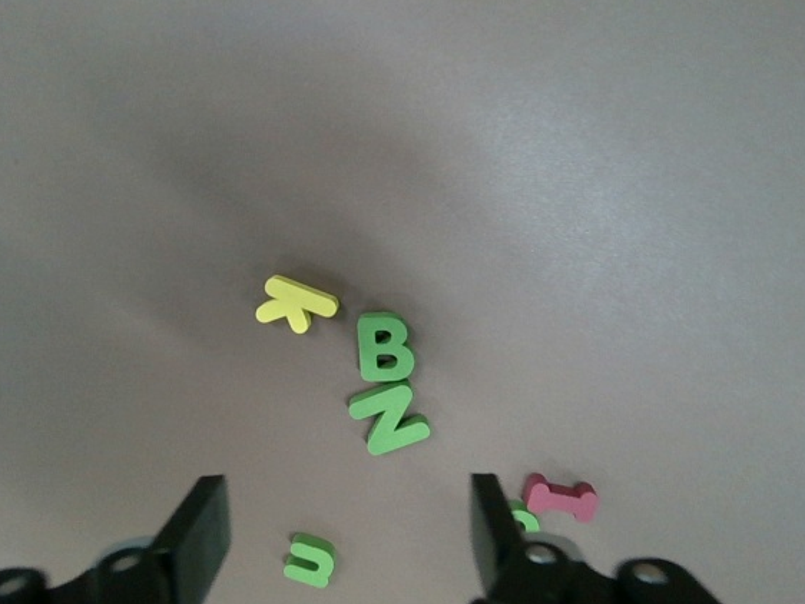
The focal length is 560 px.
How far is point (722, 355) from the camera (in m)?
0.24
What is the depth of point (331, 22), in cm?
22.4
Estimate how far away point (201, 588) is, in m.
0.13
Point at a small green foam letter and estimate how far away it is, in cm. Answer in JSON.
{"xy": [311, 561], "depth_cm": 29.0}
